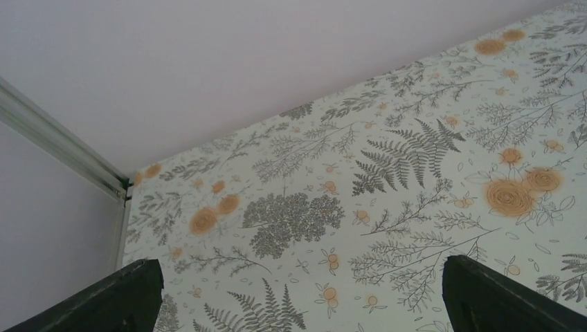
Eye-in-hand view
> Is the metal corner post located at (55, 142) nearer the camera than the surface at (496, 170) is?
no
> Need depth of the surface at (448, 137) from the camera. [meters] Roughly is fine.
~0.38 meters
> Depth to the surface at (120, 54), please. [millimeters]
~379 millimeters
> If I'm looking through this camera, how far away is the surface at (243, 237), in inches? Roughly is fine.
~15 inches
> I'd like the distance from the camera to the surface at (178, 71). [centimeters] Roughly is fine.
~41 centimeters
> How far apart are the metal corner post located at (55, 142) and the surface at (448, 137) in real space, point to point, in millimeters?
~540 millimeters
